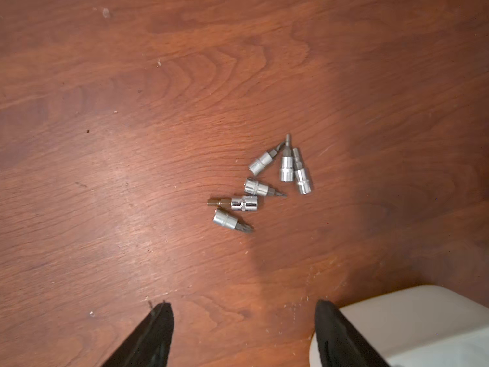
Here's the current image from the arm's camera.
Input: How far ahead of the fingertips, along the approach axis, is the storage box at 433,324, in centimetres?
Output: 2.8 cm
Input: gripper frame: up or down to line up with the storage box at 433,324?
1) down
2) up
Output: 1
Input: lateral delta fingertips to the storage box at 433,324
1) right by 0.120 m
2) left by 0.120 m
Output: 1
